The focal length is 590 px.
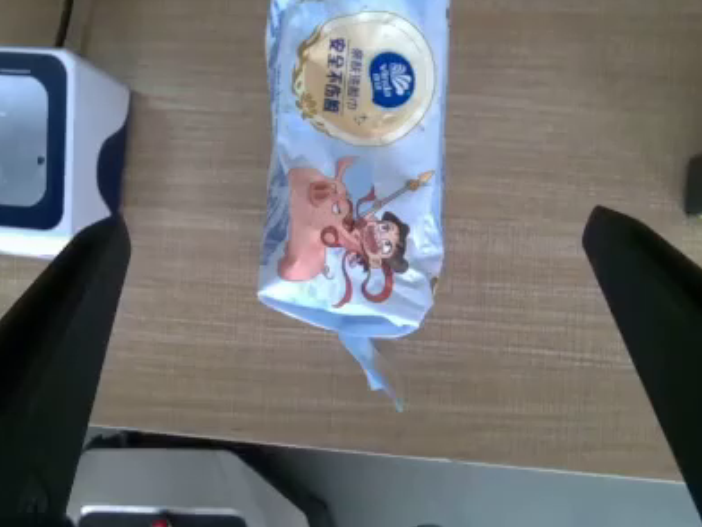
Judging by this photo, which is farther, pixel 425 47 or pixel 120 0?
pixel 120 0

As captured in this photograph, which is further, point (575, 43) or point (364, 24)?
point (575, 43)

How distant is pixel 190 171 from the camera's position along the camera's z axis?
0.35 m

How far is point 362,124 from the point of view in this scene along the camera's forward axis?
25.3 cm

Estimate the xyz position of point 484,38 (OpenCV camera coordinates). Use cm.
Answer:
(7.8, -13.3, 35.0)

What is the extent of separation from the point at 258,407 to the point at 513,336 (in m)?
0.15

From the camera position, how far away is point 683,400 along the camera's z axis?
0.322 feet

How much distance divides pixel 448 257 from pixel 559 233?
0.209 feet

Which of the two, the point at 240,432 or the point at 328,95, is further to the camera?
the point at 240,432

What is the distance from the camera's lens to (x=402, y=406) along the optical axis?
33.9 cm

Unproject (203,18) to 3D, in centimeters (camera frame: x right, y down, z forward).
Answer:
(-9.2, -15.3, 35.8)

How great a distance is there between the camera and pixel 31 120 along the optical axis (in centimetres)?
29.9

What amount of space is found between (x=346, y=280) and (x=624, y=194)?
0.19 metres

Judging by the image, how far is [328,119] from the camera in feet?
0.83

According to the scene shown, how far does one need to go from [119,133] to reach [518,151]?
23.6cm

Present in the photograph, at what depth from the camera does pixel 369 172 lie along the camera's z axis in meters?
0.25

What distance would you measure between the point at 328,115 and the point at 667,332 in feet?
0.59

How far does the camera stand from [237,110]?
0.35m

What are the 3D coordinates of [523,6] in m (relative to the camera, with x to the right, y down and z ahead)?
(0.101, -0.152, 0.351)

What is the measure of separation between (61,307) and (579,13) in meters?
0.35

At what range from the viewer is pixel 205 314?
346mm
